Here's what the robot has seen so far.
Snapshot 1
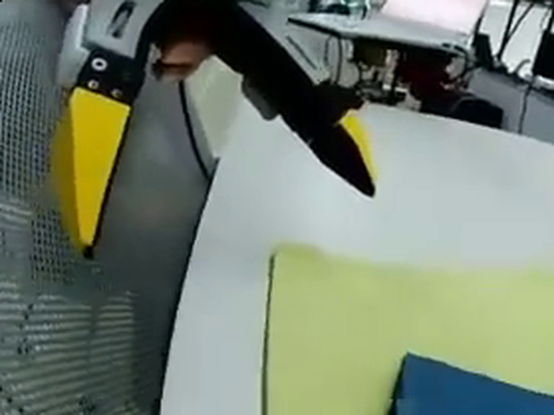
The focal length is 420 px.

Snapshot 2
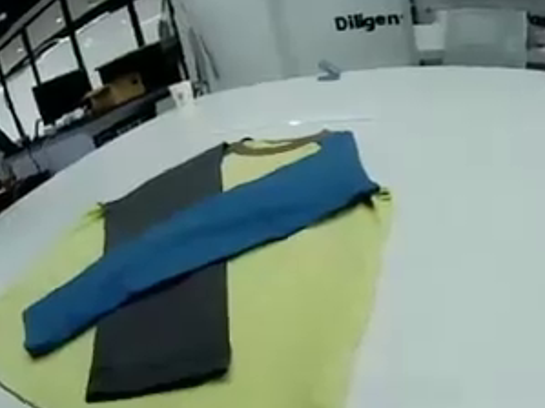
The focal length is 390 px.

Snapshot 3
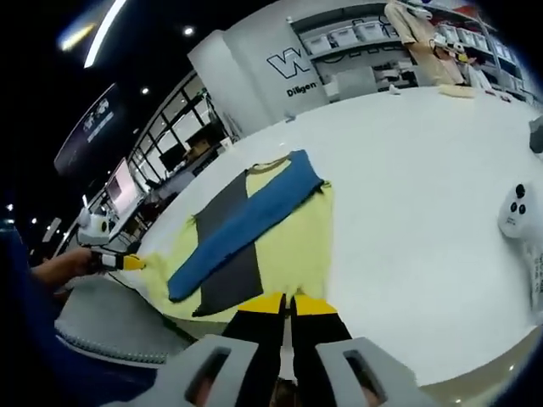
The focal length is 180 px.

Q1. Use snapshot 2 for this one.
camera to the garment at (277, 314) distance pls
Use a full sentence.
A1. The camera sees the garment at (277, 314) at a depth of 21.2 centimeters.

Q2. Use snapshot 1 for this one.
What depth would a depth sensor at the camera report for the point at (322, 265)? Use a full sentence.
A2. The estimated depth of the point at (322, 265) from the camera is 24.5 centimeters.

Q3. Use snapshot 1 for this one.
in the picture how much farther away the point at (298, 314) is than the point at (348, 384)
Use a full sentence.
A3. The additional distance from the camera to the point at (298, 314), beyond the point at (348, 384), is 4.0 centimeters.

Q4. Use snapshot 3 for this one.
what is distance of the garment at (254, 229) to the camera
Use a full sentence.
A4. The range from the camera to the garment at (254, 229) is 26.7 centimeters.

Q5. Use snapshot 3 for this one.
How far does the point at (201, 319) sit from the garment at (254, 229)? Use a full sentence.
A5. A straight line from the garment at (254, 229) to the point at (201, 319) would be 15.0 centimeters long.

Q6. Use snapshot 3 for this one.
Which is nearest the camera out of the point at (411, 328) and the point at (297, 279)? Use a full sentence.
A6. Weighing the point at (411, 328) against the point at (297, 279) for camera distance, the nearer is the point at (411, 328).

